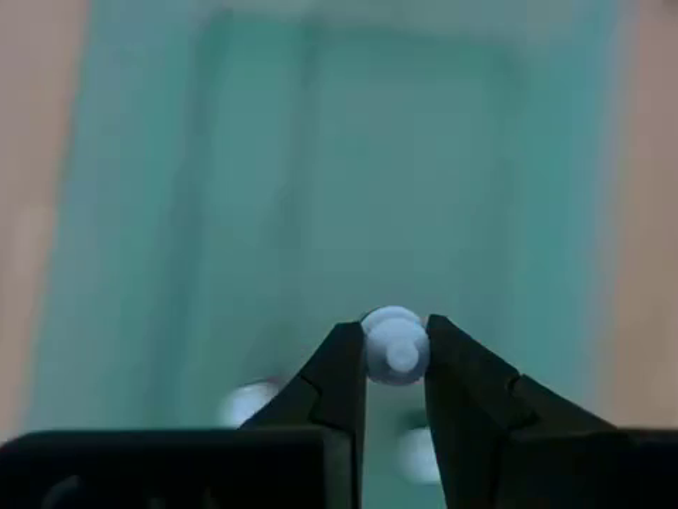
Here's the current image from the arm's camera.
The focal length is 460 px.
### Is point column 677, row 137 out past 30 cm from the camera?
No

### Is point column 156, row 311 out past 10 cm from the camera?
Yes

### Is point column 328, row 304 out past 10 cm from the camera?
Yes

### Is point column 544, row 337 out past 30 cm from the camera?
No

